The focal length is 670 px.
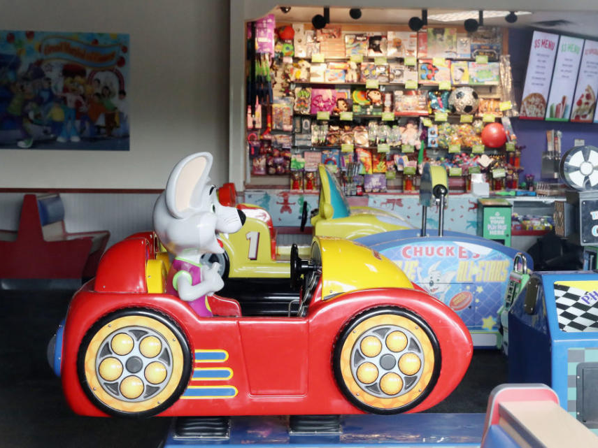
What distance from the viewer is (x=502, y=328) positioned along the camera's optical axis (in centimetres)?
387

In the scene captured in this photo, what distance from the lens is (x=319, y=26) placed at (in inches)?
256

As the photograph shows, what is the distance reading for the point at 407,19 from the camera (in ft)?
22.8

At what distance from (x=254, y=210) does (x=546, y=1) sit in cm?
348

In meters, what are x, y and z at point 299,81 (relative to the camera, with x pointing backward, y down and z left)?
(-6.79, -1.44, -0.01)

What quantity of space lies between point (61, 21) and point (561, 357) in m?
5.85

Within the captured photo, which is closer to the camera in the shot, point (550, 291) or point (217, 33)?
point (550, 291)

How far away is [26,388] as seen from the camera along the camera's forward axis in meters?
3.49

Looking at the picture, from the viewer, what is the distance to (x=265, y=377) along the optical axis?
2139 mm

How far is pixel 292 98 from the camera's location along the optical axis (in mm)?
6788

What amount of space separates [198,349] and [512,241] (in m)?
5.20

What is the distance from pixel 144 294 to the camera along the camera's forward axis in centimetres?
210

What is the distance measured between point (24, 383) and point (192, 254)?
1.85m

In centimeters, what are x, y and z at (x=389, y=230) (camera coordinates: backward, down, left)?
(-445, 4, -60)

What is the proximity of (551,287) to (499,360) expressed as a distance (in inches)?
69.9

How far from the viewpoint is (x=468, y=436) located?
221 cm

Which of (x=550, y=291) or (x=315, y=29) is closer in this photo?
(x=550, y=291)

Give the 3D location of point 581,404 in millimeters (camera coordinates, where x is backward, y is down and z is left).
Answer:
(-2156, 585, -916)

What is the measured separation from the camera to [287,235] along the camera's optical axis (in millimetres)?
6281

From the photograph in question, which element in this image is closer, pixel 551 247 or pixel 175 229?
pixel 175 229

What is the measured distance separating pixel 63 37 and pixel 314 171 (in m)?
2.75
